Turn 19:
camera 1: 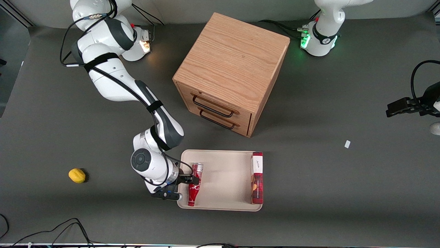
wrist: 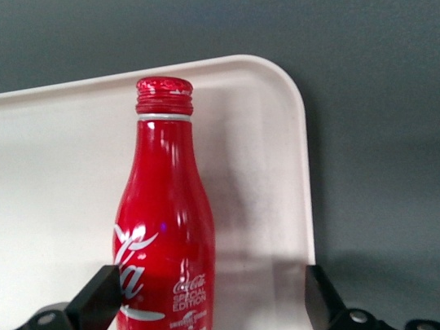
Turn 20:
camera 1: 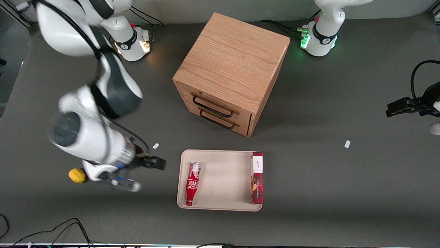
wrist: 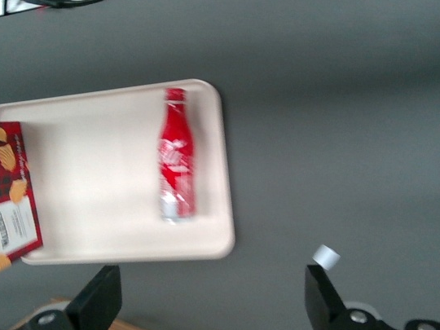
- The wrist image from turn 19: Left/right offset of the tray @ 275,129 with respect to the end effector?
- Right 1.4 in.
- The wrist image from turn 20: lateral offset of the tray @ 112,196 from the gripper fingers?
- Left 7.0 in.
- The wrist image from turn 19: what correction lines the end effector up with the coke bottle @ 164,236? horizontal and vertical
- Left 0.7 in and up 0.9 in.
